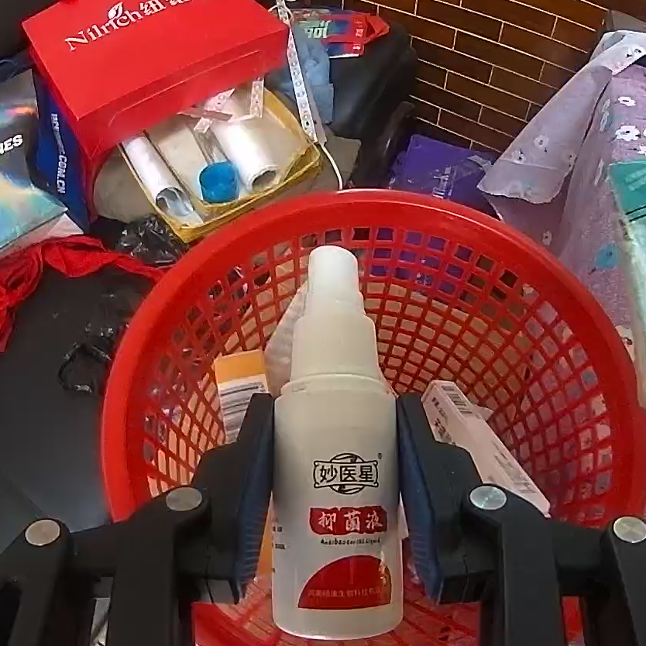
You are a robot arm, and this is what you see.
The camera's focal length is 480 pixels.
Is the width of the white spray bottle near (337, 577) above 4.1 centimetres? nope
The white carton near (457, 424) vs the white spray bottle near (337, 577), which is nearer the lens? white spray bottle
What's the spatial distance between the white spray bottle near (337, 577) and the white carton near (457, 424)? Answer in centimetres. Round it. 15
